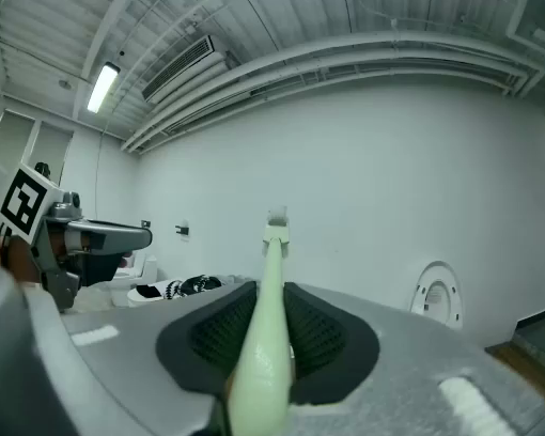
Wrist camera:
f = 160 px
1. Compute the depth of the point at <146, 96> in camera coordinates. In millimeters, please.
~1337 millimeters
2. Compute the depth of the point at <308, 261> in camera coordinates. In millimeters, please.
~1213 millimeters
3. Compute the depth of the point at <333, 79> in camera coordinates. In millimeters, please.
~1067 millimeters
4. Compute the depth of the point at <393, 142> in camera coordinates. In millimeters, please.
~971 millimeters
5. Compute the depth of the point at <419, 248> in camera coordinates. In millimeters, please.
~878 millimeters
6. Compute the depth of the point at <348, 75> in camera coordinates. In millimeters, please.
~1007 millimeters
